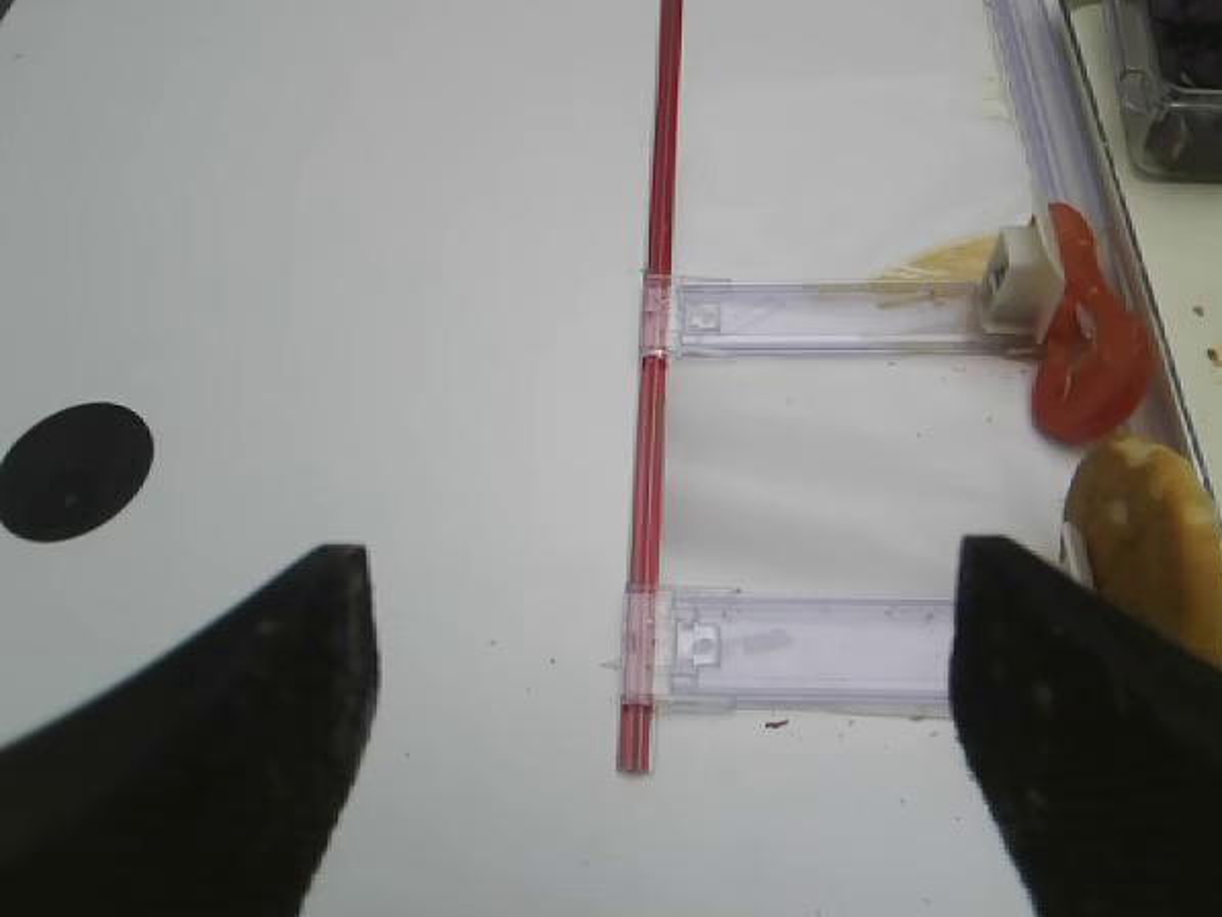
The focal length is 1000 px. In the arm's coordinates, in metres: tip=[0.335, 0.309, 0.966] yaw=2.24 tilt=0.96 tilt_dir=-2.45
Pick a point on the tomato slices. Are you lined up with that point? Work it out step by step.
Tomato slices: at (1085, 344)
Going straight down, the gripper lands at: (673, 871)
Error right in the image ≈ 0.153 m
Error up in the image ≈ 0.170 m
Image right, in the arm's axes = (cos(yaw), sin(yaw)) = (cos(2.24), sin(2.24)) = (-0.620, 0.784)
Image up, in the arm's axes = (-sin(yaw), cos(yaw)) = (-0.784, -0.620)
Move = error right · image right + error up · image up = 0.153 · (-0.620, 0.784) + 0.170 · (-0.784, -0.620) = (-0.228, 0.015) m
Goal = tip + move = (0.335, 0.309) + (-0.228, 0.015) = (0.107, 0.324) m
Distance to move = √((-0.228)² + 0.015²) = 0.228 m
Lined up (within 0.02 m)? 0.228 ≥ 0.02, so no
